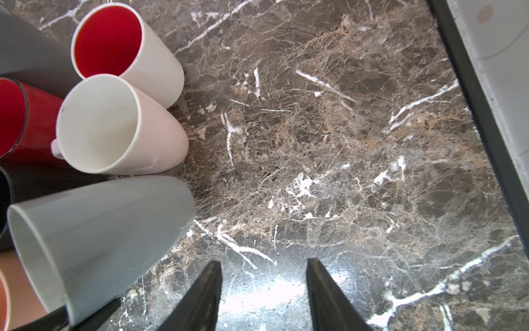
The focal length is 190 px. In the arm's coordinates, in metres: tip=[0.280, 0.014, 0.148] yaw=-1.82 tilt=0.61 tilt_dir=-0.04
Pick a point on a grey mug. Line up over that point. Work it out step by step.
Grey mug: at (109, 229)
Where the gripper would land: (278, 222)
Offset right in the picture ≈ -0.103 m
Offset up in the picture ≈ 0.014 m (as if seen from straight overhead; perspective puts the point's pixel below the landing spot)
Picture right, in the arm's axes = (cos(yaw), sin(yaw)) = (cos(-1.82), sin(-1.82)) = (-0.247, -0.969)
Picture up, in the arm's axes = (-sin(yaw), cos(yaw)) = (0.969, -0.247)
Move = offset right × picture right + offset up × picture up = -0.103 × (-0.247, -0.969) + 0.014 × (0.969, -0.247) = (0.039, 0.096) m
Goal = tip + move = (0.280, 0.014) + (0.039, 0.096) = (0.319, 0.110) m
Length of the move = √(0.039² + 0.096²) = 0.104 m
Lined up already (within 0.02 m)? 0.104 ≥ 0.02, so no
